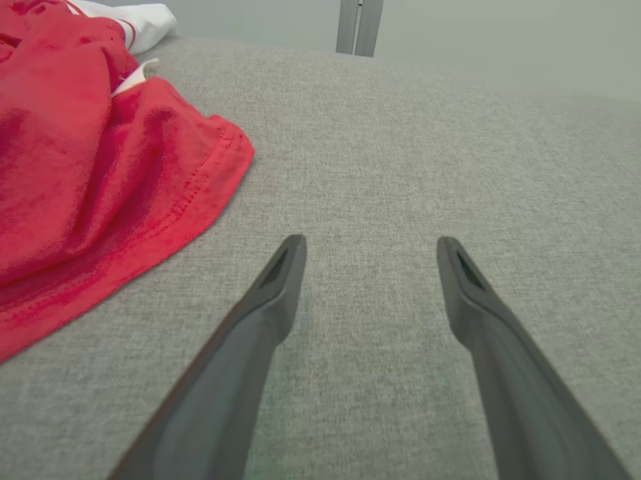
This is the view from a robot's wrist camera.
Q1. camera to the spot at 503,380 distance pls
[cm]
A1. 5.9 cm

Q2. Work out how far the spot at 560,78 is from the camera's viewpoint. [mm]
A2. 654 mm

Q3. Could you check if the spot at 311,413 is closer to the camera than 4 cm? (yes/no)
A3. no

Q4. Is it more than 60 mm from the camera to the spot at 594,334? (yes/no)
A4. yes

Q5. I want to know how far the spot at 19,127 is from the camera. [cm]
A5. 11.1 cm

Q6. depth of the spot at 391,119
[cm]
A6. 21.4 cm

